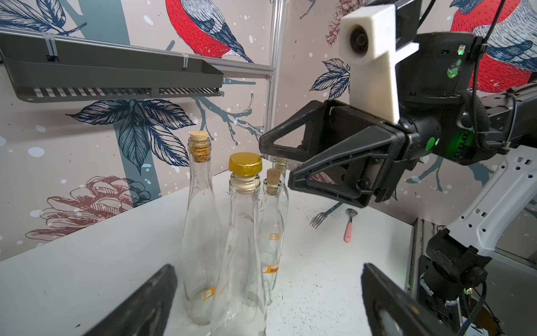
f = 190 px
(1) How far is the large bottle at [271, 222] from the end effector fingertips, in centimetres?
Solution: My estimate: 21.3 cm.
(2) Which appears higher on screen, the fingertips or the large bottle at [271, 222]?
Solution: In the frame, the large bottle at [271, 222] appears higher than the fingertips.
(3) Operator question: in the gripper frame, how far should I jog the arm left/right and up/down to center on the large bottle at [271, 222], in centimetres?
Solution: To line the gripper up with the large bottle at [271, 222] in its own frame, it should move 0.7 cm to the right and 12.7 cm down.
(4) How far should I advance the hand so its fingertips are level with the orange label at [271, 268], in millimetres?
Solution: About 159 mm, forward only.
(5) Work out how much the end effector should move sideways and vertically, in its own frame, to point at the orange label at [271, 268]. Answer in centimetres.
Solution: Move 0.8 cm to the right and 21.9 cm down.
